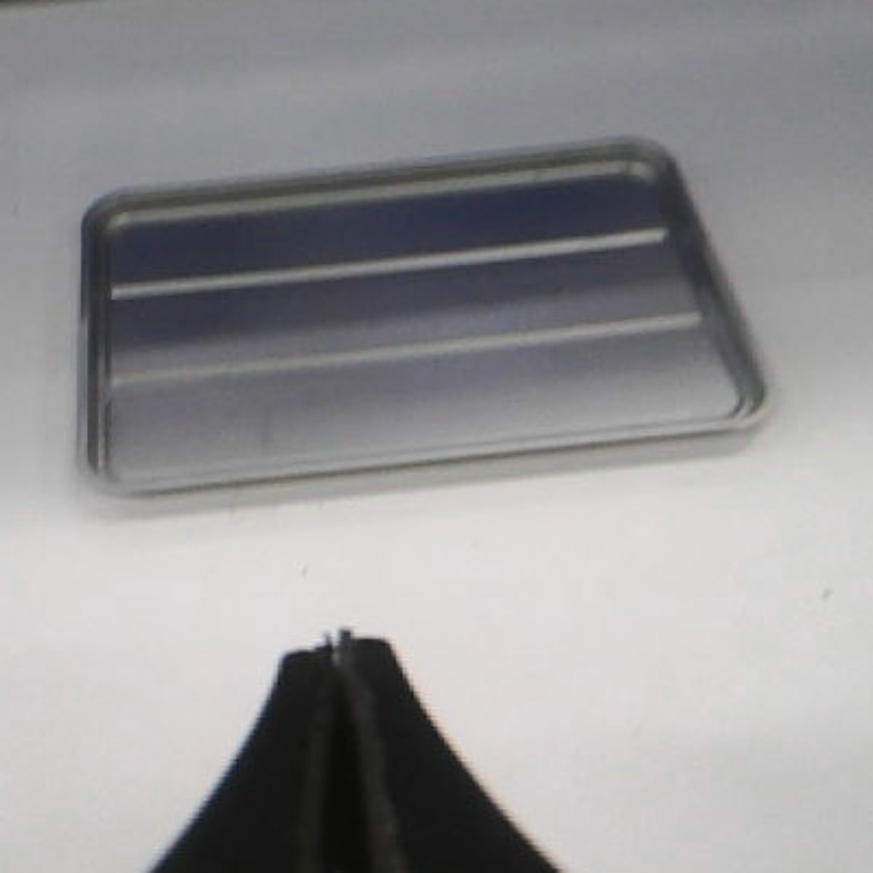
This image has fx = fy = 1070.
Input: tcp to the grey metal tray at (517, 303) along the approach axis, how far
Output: Approximately 11.5 inches.
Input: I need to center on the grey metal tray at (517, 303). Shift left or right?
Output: Right, judging by the image.
